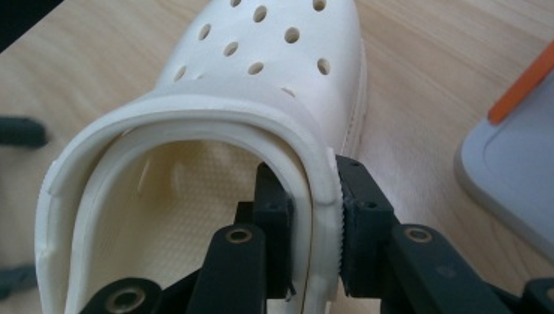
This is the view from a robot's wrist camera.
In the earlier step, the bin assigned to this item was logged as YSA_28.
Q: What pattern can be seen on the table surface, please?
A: wood grain
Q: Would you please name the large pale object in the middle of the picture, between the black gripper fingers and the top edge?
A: a clog shoe
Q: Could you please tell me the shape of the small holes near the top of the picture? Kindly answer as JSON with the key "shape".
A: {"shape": "round"}
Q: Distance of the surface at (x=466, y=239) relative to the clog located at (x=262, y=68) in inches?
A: 4.8 inches
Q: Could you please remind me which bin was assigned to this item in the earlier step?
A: The item was assigned to bin YSA_28.
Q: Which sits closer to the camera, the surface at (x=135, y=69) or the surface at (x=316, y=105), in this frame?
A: The surface at (x=316, y=105)
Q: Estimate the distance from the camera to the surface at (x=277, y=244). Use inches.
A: 2.9 inches
